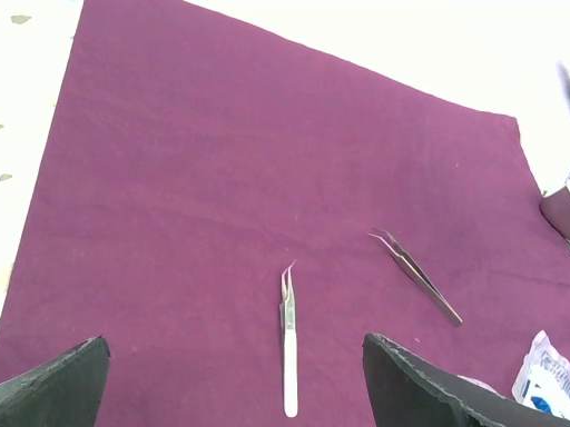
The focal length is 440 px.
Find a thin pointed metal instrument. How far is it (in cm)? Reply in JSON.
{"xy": [402, 258], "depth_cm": 40.0}
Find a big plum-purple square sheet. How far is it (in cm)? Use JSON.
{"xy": [222, 152], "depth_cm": 38.5}
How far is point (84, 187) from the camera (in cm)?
31.1
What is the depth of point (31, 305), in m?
0.26
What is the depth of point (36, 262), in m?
0.27
